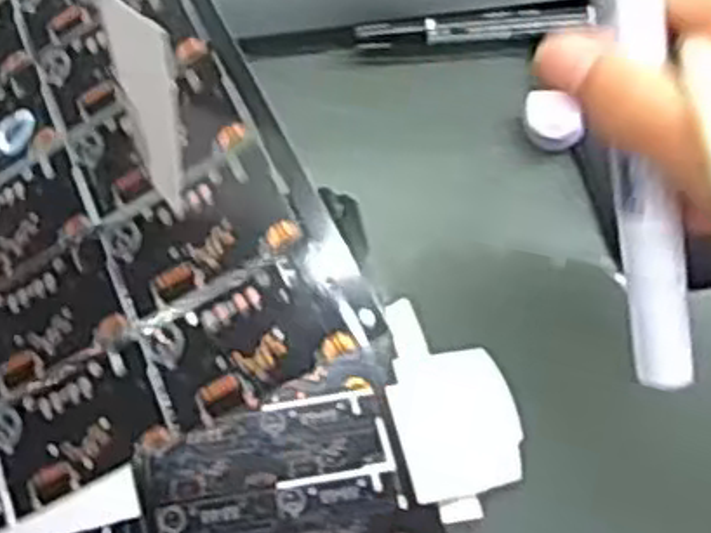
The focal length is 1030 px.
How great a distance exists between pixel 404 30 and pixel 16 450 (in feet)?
0.843

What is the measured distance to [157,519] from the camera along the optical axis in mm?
317

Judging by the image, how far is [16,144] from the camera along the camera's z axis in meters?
0.220

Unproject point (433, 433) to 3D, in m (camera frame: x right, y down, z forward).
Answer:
(0.021, 0.052, 0.351)

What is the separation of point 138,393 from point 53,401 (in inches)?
0.73

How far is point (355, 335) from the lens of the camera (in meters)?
0.188

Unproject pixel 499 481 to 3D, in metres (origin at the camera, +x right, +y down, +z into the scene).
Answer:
(0.041, 0.066, 0.355)

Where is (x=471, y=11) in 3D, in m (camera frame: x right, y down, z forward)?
(0.041, -0.097, 0.407)

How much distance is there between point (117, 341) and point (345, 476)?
0.153m

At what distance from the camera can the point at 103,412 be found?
0.194 metres

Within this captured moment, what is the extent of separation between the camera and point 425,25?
1.329ft

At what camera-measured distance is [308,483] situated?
1.093ft

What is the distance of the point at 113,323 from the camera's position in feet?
0.652

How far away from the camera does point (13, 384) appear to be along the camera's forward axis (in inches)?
7.87

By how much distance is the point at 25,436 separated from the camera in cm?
19.7
